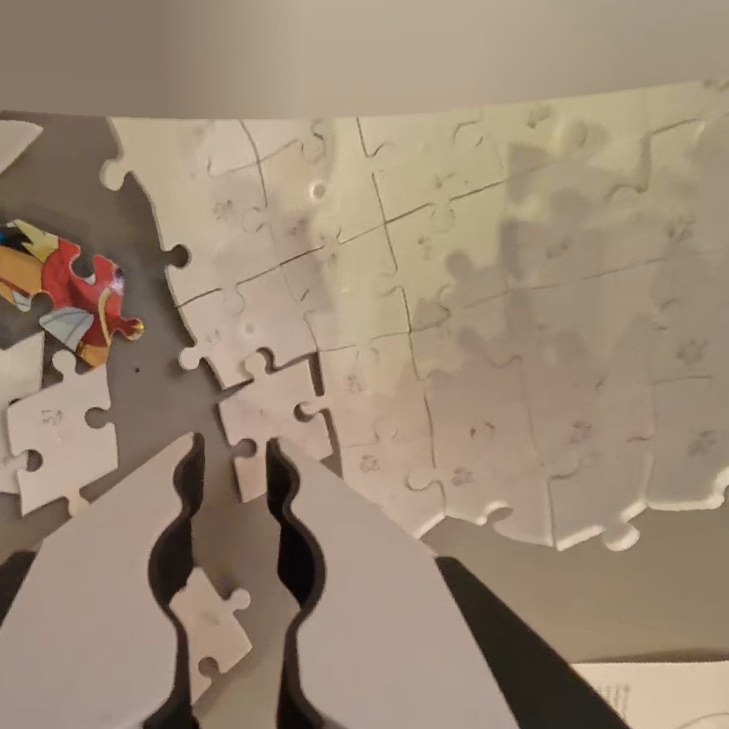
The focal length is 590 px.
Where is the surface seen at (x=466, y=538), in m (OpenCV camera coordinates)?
(0.029, 0.053, 0.180)

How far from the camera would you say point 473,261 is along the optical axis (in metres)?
0.151

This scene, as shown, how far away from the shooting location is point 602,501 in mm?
121

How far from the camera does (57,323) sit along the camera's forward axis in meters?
0.140

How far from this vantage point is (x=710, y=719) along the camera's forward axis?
205 mm

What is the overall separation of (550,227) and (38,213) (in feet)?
0.384

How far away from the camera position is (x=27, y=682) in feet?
0.194

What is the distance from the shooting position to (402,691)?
68 millimetres

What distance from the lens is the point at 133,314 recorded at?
15.1 cm

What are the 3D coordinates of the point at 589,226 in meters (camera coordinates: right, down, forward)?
(0.041, -0.024, 0.134)

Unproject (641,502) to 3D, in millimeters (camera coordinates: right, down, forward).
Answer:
(49, 26, 117)

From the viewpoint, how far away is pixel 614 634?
0.641ft

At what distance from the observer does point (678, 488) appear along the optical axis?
0.370 feet
